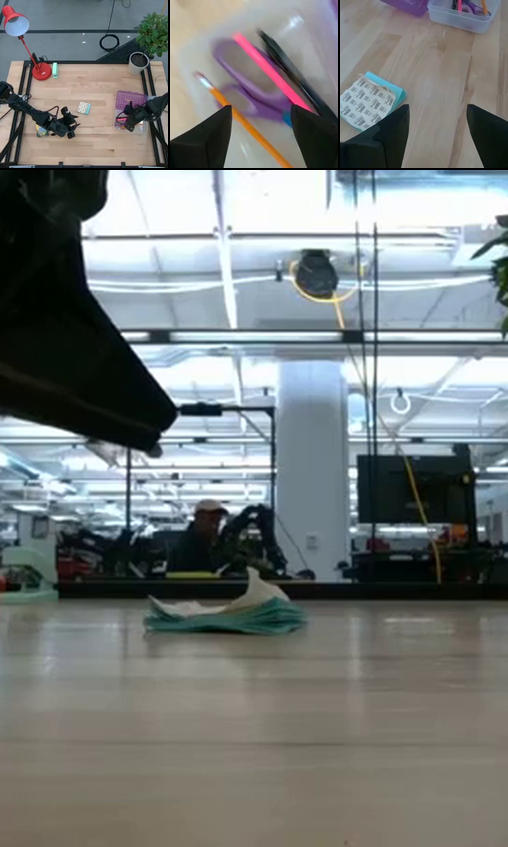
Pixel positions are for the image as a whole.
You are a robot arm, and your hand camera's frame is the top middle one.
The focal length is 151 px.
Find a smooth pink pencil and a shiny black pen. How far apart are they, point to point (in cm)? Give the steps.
Smooth pink pencil: at (271, 75), depth ≈ 13.8 cm
Shiny black pen: at (292, 77), depth ≈ 14.3 cm
Difference in the image plane ≈ 2.1 cm
Depth difference = 14.3 − 13.8 = 0.5 cm
Total distance = √(difference in the image plane² + depth difference²) = √(2.1² + 0.5²) = 2.2 cm
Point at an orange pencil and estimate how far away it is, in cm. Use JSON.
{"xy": [236, 118], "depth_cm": 16.6}
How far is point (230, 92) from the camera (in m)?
0.168
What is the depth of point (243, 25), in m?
0.155
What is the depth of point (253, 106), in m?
0.155
